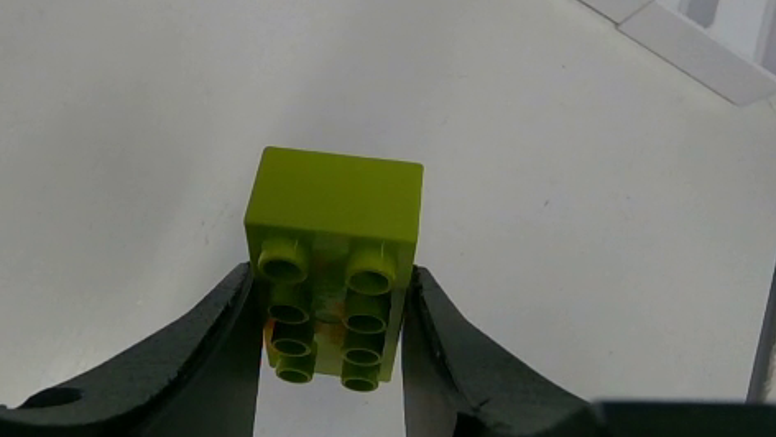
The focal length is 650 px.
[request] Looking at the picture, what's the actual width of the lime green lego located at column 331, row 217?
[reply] I'd put it at 1.2 inches.
